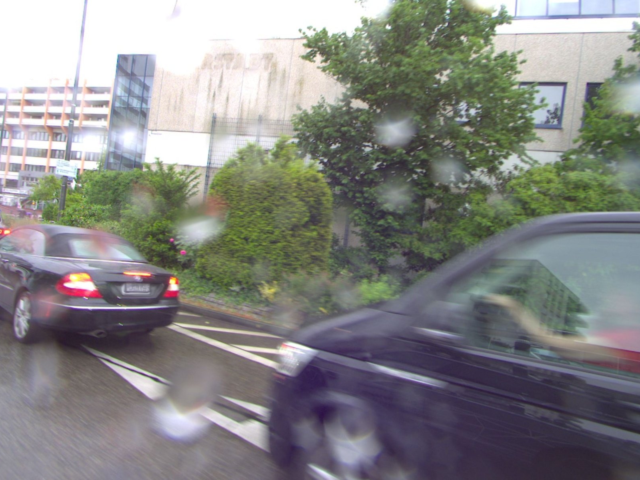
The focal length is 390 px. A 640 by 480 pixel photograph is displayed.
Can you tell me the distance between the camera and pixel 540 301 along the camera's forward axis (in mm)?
1743

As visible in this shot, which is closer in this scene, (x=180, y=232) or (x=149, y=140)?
(x=180, y=232)

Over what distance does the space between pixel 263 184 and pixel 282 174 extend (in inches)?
17.8

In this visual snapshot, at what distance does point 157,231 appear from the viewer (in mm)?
10286

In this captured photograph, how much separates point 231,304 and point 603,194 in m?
10.1

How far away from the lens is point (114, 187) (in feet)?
63.7

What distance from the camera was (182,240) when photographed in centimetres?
951

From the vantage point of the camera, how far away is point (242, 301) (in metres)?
8.30

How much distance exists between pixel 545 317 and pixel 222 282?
25.3ft

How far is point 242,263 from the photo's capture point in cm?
854

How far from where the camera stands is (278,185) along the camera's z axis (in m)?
8.19

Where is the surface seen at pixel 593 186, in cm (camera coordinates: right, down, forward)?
(722, -137, 1095)

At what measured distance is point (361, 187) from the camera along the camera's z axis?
46.3ft

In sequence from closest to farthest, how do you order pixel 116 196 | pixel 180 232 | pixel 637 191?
pixel 180 232 → pixel 637 191 → pixel 116 196

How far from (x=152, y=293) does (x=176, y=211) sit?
6.22m

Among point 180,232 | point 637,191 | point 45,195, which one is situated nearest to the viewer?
point 180,232

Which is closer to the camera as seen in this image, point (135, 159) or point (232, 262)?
point (232, 262)

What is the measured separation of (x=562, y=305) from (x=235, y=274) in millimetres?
7339

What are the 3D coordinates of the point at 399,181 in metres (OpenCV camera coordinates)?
(2.58, -1.84, 13.17)

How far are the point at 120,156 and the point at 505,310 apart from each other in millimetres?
36631

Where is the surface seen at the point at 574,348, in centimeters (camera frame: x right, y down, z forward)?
(187, 77, 300)

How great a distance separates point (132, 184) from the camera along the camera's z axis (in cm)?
1772

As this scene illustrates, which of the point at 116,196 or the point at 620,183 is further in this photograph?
the point at 116,196
